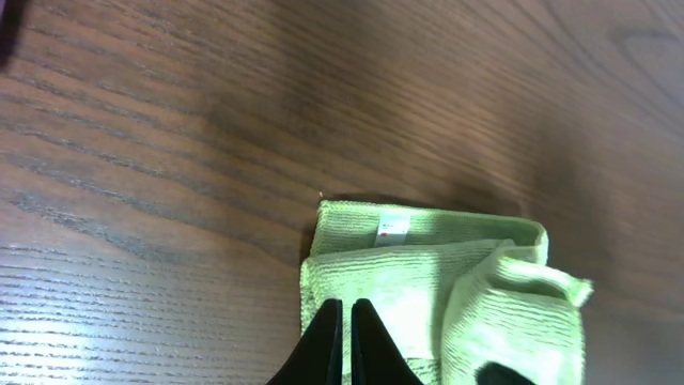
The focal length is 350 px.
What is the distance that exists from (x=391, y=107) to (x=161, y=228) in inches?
5.49

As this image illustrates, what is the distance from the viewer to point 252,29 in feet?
0.566

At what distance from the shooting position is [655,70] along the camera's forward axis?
0.330m

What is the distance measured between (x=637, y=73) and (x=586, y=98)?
0.083 metres

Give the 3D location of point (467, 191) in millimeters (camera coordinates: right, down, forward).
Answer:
(83, -1, 234)

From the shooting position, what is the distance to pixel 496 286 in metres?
0.157

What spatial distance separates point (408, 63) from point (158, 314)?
0.629 ft

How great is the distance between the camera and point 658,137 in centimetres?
33.6

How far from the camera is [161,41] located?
15.6 centimetres

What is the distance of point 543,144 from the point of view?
0.265 meters

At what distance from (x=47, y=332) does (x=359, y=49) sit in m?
0.199

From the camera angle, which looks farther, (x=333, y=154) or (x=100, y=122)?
(x=333, y=154)

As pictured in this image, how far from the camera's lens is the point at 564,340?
13.1 cm

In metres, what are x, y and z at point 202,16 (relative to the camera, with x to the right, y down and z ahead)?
(-0.067, -0.084, 0.163)

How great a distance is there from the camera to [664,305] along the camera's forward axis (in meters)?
0.350

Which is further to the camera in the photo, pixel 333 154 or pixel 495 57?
pixel 495 57

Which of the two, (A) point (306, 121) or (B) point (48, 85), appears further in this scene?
(A) point (306, 121)

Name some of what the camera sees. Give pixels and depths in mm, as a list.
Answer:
- cloth (449, 279): 179 mm
